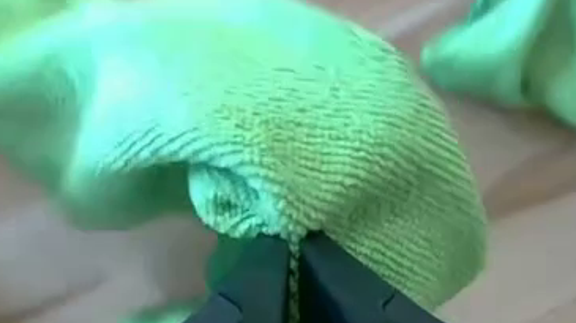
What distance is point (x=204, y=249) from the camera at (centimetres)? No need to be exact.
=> 28 cm
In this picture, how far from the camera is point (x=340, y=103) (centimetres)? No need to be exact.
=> 12 cm
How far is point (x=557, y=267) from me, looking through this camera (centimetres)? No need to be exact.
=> 30 cm
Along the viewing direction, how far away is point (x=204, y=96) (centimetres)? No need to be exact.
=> 12 cm
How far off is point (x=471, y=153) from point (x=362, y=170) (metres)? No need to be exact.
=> 0.20 m
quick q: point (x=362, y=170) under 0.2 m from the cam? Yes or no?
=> yes
